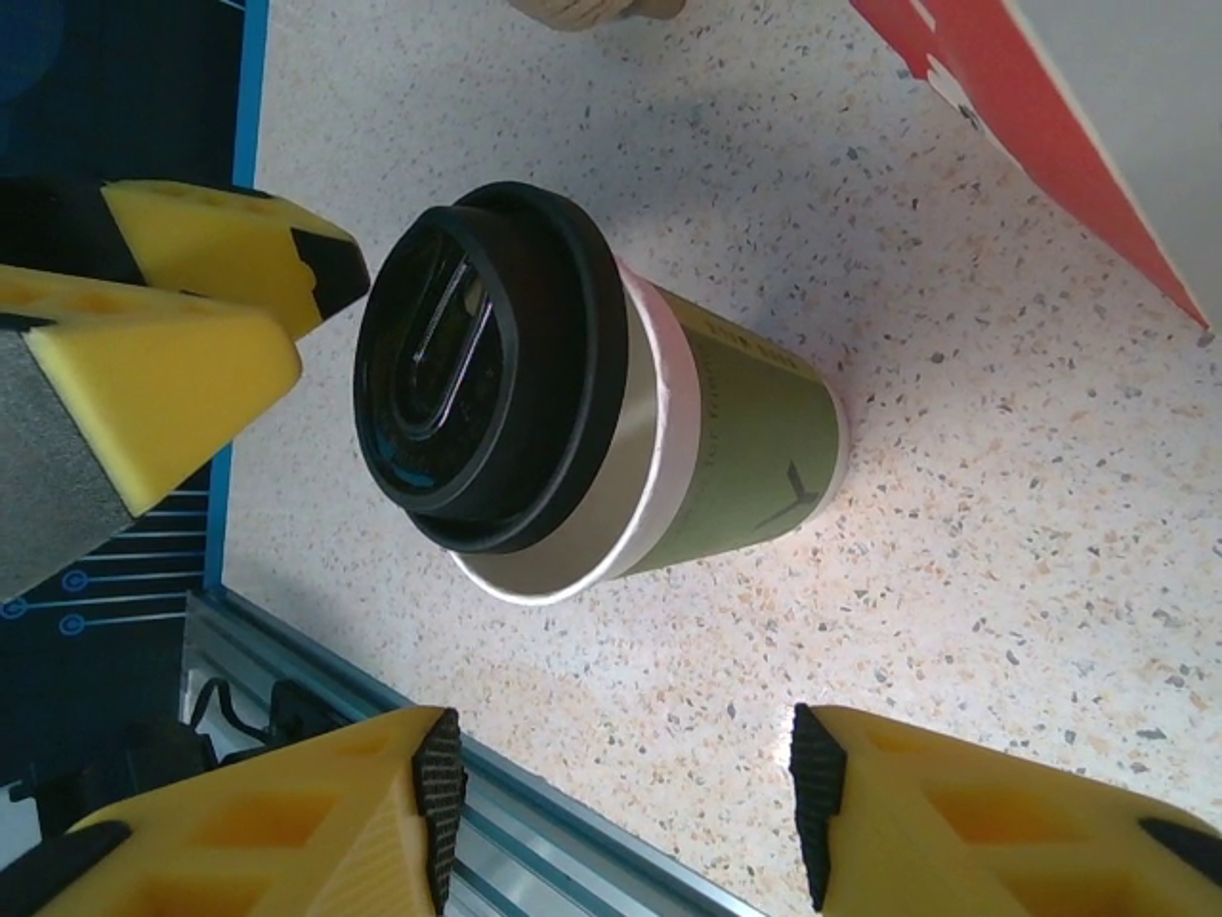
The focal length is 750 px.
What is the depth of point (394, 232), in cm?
44.1
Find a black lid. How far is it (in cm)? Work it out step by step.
Location: (489, 377)
Opposite edges: (474, 550), (507, 183)
Size in pixels = √((507 − 474)² + (550 − 183)²) = 368 px
Physical size ≈ 8.1 cm
Distance = focal length × physical size ÷ size in pixels = 750 × 8.1 ÷ 368 = 16.5 cm
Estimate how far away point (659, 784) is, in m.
0.286
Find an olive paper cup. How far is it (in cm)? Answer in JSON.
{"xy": [569, 425], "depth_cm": 15.0}
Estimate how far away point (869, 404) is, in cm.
23.4
